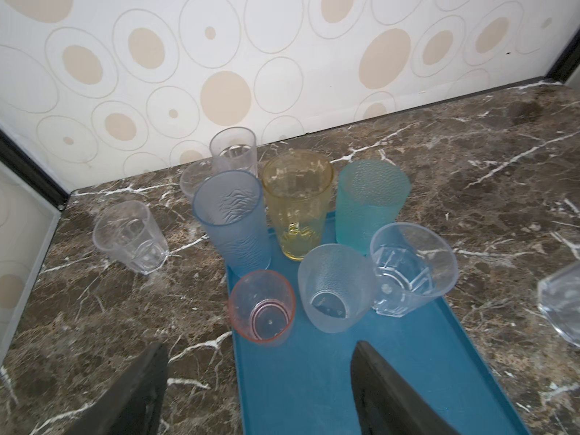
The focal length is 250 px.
sideways + vertical offset from gripper axis to the tray at (295, 391)
[a] 2 inches to the left, then 8 inches down [b] 2 inches to the right, then 8 inches down [c] 2 inches to the right, then 8 inches up [d] 2 inches to the left, then 8 inches up
=> b
How close are the fingertips to the frosted blue tumbler at (227, 200), distance-wise?
[a] 9 inches [b] 19 inches
=> a
Would the tray at (295, 391) remain out ahead of the end effector after it moves 1.8 inches forward?
[a] Yes [b] No
=> a
